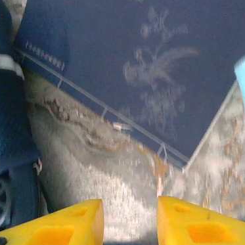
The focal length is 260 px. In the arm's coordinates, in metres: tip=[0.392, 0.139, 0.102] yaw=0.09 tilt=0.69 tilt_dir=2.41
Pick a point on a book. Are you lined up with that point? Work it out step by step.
Book: at (159, 40)
Where the gripper would land if it went straight down: (193, 171)
Gap right in the image ≈ -0.013 m
Gap up in the image ≈ 0.085 m
Image right, in the arm's axes = (cos(yaw), sin(yaw)) = (cos(0.09), sin(0.09)) = (0.996, 0.090)
Image up, in the arm's axes = (-sin(yaw), cos(yaw)) = (-0.090, 0.996)
Move = gap right × image right + gap up × image up = -0.013 × (0.996, 0.090) + 0.085 × (-0.090, 0.996) = (-0.021, 0.083) m
Goal = tip + move = (0.392, 0.139) + (-0.021, 0.083) = (0.371, 0.222) m
Distance to move = √((-0.021)² + 0.083²) = 0.086 m
Lined up (within 0.02 m)? 0.086 ≥ 0.02, so no
